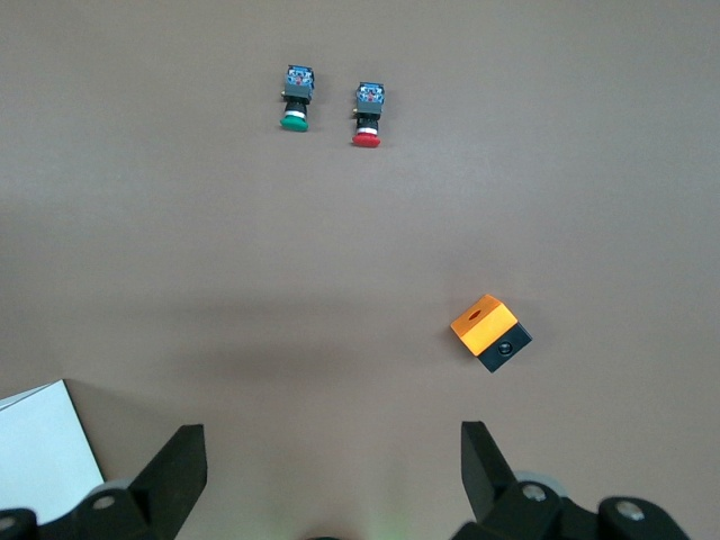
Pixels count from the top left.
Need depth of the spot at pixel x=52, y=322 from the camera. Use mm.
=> 649mm
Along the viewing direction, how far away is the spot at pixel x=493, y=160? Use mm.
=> 617mm
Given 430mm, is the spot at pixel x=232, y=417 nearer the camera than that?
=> No
